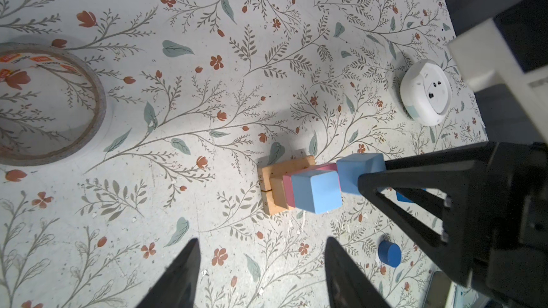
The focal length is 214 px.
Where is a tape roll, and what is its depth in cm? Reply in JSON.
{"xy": [28, 106], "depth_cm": 17.9}
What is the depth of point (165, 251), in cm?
20.4
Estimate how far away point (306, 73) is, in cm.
30.8
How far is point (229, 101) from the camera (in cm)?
25.4
